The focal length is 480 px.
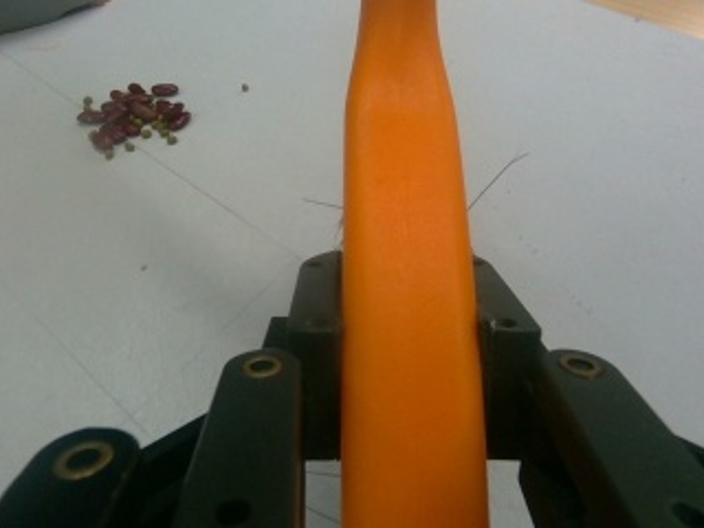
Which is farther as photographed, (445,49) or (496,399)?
(445,49)

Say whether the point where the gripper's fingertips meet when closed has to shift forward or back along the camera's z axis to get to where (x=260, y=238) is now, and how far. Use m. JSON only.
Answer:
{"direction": "forward", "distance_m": 0.111}

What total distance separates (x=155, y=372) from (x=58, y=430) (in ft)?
0.124

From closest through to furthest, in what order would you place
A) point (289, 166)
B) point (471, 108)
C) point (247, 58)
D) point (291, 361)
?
1. point (291, 361)
2. point (289, 166)
3. point (471, 108)
4. point (247, 58)

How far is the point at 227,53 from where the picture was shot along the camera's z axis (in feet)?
1.004

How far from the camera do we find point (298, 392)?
66 millimetres

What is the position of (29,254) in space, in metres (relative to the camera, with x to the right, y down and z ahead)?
(-0.148, -0.005, 0.217)

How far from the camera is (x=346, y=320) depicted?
82mm

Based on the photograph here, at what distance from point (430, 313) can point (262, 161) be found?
0.192 m

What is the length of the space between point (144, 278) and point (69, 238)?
46 millimetres

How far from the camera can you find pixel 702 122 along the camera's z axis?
27.2cm

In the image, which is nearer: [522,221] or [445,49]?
[522,221]

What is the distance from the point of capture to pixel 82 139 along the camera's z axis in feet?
0.855

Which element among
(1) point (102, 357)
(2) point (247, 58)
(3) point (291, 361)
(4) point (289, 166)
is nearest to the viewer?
(3) point (291, 361)

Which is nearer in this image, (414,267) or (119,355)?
(414,267)

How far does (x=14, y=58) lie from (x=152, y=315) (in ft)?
0.744

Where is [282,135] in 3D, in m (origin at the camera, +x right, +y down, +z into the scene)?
(-0.038, -0.071, 0.263)

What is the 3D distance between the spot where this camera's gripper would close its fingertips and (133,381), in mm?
124

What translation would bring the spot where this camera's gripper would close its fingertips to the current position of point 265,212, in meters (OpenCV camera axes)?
(-0.050, -0.032, 0.120)

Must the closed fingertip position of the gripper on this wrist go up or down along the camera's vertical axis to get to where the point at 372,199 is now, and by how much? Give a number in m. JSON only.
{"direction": "up", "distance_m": 0.018}

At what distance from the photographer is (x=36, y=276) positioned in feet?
0.691

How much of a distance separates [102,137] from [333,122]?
0.127m

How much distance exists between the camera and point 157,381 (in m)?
0.184

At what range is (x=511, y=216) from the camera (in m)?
0.231

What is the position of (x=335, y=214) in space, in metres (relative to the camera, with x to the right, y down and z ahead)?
(-0.008, -0.024, 0.232)

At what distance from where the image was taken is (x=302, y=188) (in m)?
0.241

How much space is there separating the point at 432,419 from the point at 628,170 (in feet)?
0.762
